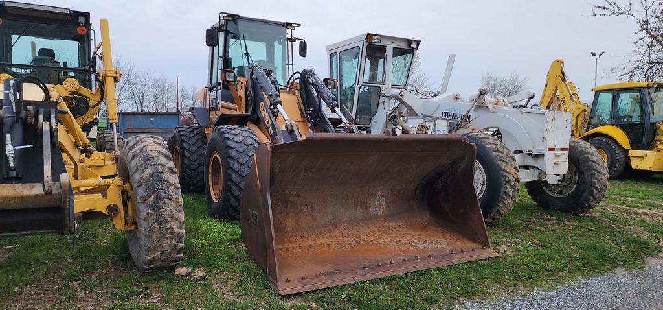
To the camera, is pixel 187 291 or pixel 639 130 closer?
pixel 187 291

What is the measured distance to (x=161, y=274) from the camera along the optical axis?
331 centimetres

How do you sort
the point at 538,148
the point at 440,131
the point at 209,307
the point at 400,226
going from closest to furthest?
the point at 209,307
the point at 400,226
the point at 538,148
the point at 440,131

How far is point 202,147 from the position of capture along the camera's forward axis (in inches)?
257

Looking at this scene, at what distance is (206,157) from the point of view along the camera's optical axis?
5359mm

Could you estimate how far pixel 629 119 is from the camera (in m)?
10.6

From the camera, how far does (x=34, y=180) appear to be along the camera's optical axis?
2652mm

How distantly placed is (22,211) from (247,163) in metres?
2.27

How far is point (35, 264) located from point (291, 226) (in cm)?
212

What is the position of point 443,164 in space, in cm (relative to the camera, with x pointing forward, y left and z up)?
(434, -113, -9)

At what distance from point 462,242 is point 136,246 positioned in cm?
285

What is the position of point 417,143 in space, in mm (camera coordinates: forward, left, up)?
(3943, -786, 110)

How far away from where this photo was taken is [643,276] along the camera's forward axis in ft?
12.3

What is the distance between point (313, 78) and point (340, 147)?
2.15m

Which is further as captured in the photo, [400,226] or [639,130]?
[639,130]

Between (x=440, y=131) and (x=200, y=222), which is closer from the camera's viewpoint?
(x=200, y=222)

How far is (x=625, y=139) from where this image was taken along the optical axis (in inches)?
419

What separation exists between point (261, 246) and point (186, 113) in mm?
6628

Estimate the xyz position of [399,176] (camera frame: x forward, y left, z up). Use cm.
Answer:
(437, -69, -22)

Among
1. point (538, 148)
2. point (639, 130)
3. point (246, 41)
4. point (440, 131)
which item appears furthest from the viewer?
point (639, 130)

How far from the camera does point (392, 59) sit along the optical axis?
297 inches

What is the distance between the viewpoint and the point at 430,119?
6004 mm

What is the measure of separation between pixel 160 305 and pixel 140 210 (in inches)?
25.9
